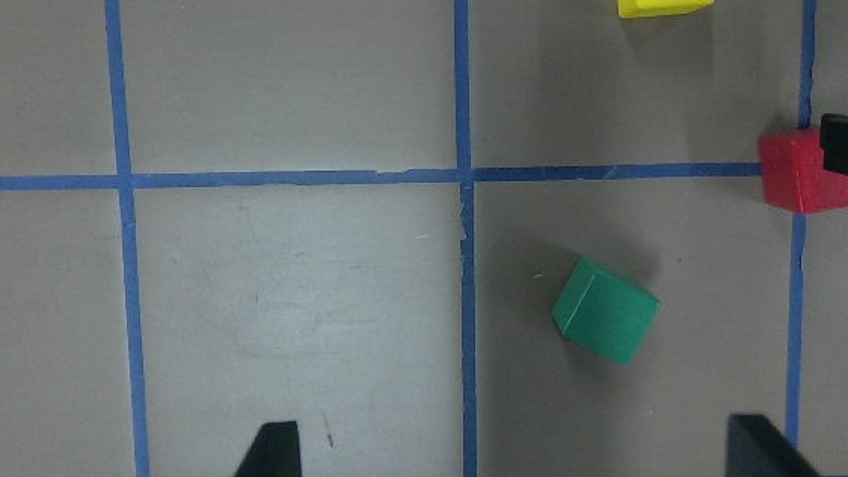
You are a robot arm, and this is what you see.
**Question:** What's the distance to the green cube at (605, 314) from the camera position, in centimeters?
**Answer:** 45.7cm.

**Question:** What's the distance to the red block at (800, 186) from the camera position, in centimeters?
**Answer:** 45.0cm.

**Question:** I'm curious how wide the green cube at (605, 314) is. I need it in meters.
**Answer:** 0.062m.

